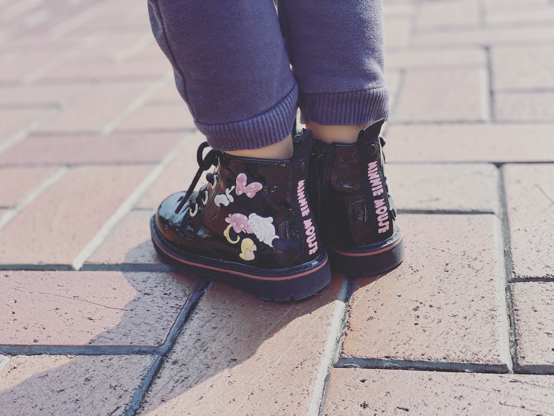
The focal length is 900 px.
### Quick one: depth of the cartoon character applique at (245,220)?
77.7cm.

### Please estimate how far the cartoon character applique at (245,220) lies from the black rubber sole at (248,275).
5.0cm.

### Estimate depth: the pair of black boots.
76.7cm.

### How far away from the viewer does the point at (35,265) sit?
89.4cm.

